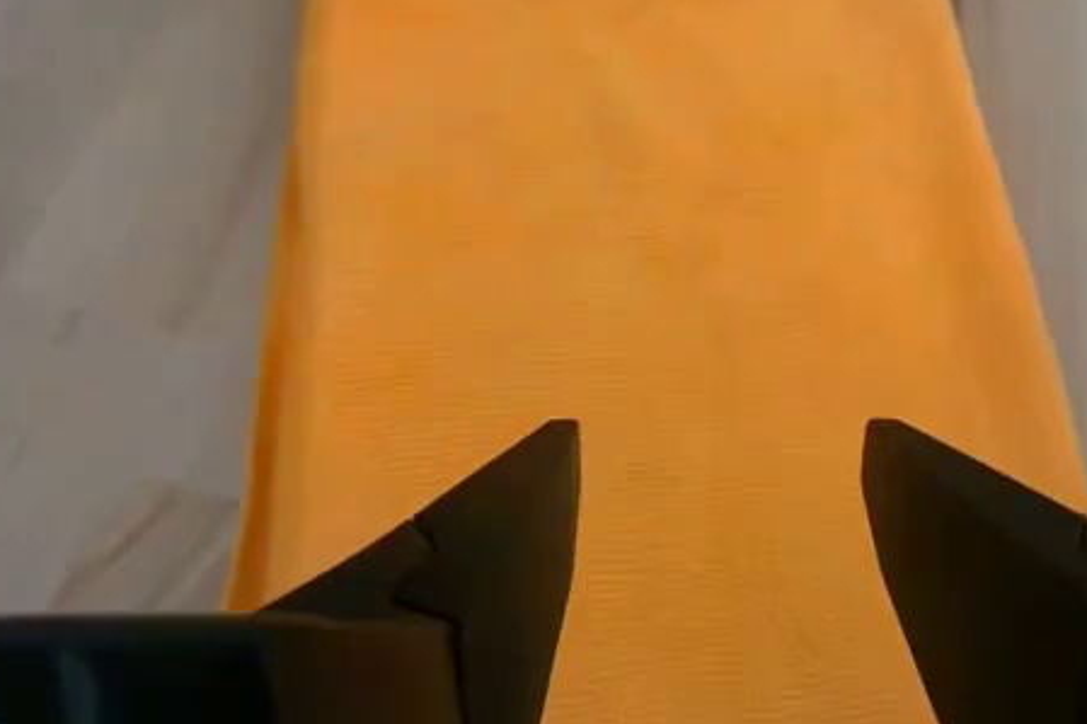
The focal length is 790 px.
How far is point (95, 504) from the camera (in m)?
0.17
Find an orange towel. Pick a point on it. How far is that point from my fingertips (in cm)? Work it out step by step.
Where the fingertips would meet: at (733, 449), depth ≈ 10.9 cm
Orange towel: at (647, 211), depth ≈ 21.3 cm
Ahead = object depth − fingertip depth = 21.3 − 10.9 = 10.4 cm
Right of the fingertips ≈ -1.3 cm
Down from the fingertips ≈ -4.7 cm
Distance = √(ahead² + right² + down²) = √(10.4² + (-1.3)² + (-4.7)²) = 11.5 cm
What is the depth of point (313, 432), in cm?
18.1
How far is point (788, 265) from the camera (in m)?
0.21
